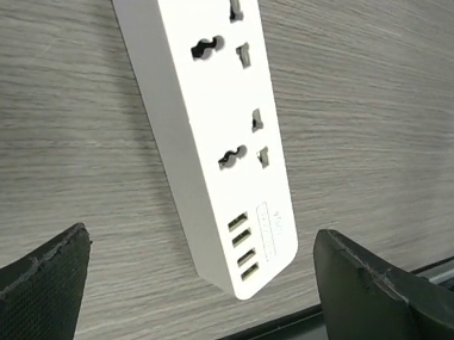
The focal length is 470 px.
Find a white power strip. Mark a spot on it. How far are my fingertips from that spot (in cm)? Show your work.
Where the fingertips would meet: at (205, 236), depth ≈ 14.9 cm
White power strip: at (188, 14), depth ≈ 17.2 cm
Ahead = object depth - fingertip depth = 17.2 - 14.9 = 2.3 cm
Right of the fingertips ≈ -0.7 cm
Down from the fingertips ≈ -7.9 cm
Distance = √(ahead² + right² + down²) = √(2.3² + (-0.7)² + (-7.9)²) = 8.3 cm
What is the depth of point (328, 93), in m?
0.290
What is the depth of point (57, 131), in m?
0.182
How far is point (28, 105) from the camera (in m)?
0.172
